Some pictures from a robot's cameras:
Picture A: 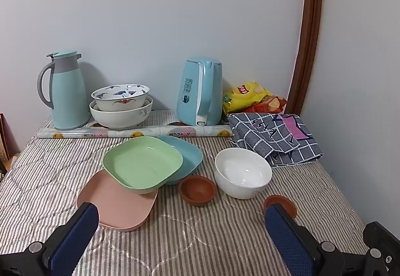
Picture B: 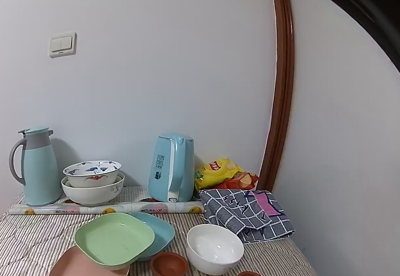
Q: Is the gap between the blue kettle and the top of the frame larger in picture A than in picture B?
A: no
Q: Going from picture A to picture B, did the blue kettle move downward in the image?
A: yes
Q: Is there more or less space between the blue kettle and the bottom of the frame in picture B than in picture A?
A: less
